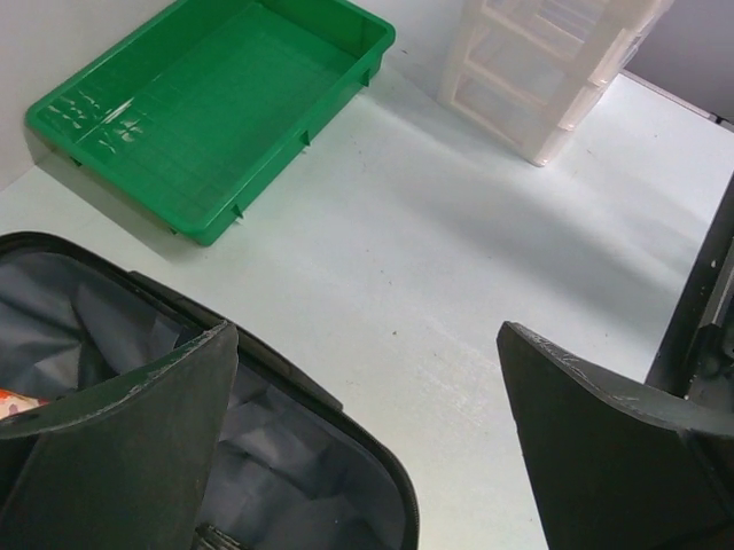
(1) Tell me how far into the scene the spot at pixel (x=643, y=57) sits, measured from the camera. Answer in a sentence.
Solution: Looking through the camera, the spot at pixel (x=643, y=57) is about 669 millimeters away.
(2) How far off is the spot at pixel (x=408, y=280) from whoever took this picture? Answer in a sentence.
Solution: The spot at pixel (x=408, y=280) has a depth from the camera of 499 millimeters.
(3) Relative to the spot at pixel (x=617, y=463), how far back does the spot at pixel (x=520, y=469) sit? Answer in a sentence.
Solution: Relative to the camera, the spot at pixel (x=520, y=469) is deeper than the spot at pixel (x=617, y=463) by 353 millimeters.
